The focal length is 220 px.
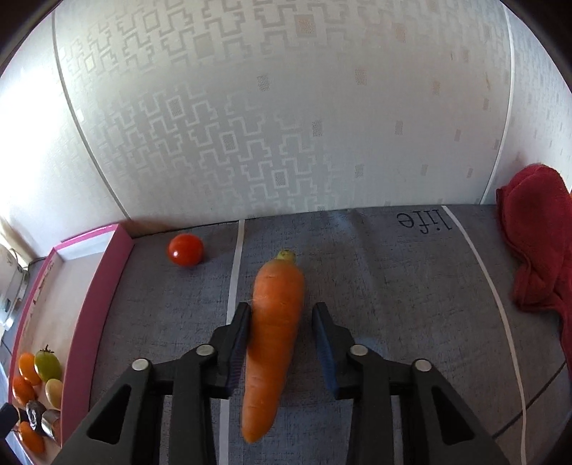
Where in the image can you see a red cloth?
(536, 250)

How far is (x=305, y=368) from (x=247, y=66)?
0.18 meters

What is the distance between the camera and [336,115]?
0.410 feet

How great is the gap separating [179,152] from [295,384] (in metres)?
0.17

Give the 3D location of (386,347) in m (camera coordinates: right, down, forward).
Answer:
(0.059, 0.054, 0.104)

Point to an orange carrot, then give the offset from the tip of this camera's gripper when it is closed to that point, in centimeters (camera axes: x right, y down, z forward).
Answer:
(274,333), offset (-0.5, 0.4, -2.8)

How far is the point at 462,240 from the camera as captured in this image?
140 mm

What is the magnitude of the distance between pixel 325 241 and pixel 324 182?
47 mm

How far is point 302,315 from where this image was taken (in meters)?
0.13

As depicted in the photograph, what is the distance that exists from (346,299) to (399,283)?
0.04m

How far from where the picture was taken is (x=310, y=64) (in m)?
0.10

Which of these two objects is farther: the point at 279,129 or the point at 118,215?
the point at 118,215

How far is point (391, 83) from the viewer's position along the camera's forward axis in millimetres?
102

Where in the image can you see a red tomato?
[186,249]

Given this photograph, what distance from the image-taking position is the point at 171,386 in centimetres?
6.2

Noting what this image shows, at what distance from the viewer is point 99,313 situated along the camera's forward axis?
13.4cm

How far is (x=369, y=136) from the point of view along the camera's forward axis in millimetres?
135

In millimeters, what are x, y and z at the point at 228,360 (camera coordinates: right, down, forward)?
(-20, 41, 73)

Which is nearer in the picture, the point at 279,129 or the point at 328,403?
the point at 328,403

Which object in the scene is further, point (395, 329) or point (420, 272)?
point (420, 272)
